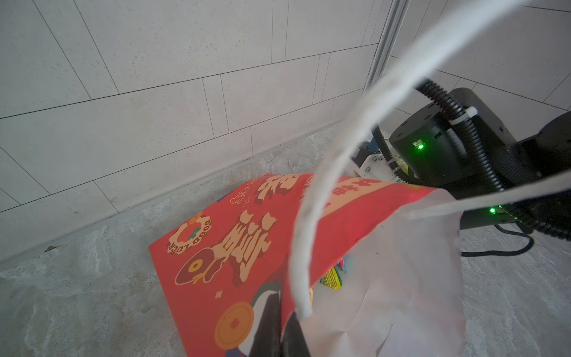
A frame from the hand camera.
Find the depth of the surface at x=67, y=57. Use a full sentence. By my estimate, the surface at x=67, y=57 is 27.5 cm from the camera.
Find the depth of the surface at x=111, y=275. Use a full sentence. By my estimate, the surface at x=111, y=275 is 33.8 cm from the camera.
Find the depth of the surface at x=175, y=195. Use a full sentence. By my estimate, the surface at x=175, y=195 is 46.8 cm from the camera.
